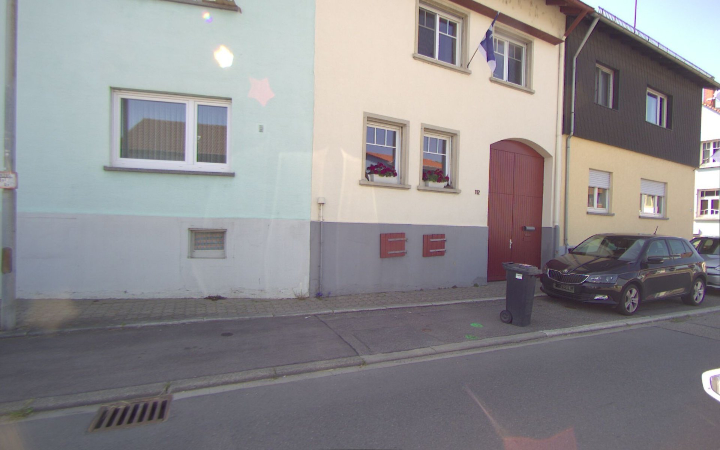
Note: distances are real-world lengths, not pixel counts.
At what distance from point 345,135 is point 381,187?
4.25 ft

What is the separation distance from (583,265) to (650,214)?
31.8 feet

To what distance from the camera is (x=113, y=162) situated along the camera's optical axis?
6.30m

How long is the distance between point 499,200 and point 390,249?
3911 millimetres

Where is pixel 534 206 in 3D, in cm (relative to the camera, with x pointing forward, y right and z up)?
(1081, 502, 59)

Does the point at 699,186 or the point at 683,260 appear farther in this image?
the point at 699,186

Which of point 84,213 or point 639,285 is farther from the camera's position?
point 639,285

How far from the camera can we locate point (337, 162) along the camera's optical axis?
23.9 ft

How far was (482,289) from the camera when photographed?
7.94 m

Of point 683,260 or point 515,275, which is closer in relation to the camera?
point 515,275

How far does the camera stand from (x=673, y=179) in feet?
49.0

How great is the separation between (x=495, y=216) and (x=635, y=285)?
3.61 metres

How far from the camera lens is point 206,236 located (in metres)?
6.70

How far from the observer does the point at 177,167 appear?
6.52 metres

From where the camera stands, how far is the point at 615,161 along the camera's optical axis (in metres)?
12.4

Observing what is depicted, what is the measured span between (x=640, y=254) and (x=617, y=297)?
1002 millimetres

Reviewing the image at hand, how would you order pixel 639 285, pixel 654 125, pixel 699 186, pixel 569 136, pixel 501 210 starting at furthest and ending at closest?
pixel 699 186
pixel 654 125
pixel 569 136
pixel 501 210
pixel 639 285

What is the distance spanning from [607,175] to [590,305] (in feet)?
23.9

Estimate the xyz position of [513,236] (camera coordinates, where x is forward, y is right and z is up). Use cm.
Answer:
(1039, 424, -23)

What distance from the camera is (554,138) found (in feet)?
34.7

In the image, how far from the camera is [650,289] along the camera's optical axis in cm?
728

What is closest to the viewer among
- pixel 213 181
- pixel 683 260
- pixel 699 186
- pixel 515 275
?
pixel 515 275

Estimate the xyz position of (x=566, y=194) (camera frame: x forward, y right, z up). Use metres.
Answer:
(11.10, 6.13, 0.95)
